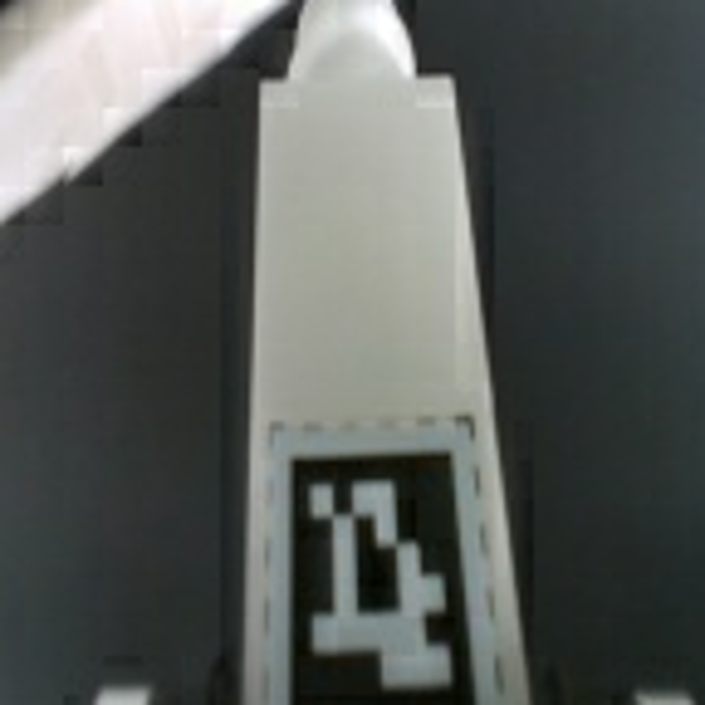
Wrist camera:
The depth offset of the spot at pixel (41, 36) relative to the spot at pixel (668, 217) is -7 centimetres.
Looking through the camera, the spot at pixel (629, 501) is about 32 centimetres away.
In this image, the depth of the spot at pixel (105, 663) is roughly 32 centimetres.
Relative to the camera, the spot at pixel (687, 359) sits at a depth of 30 centimetres.
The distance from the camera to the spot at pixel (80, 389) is 27 centimetres.
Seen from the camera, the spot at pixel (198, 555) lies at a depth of 31 centimetres.
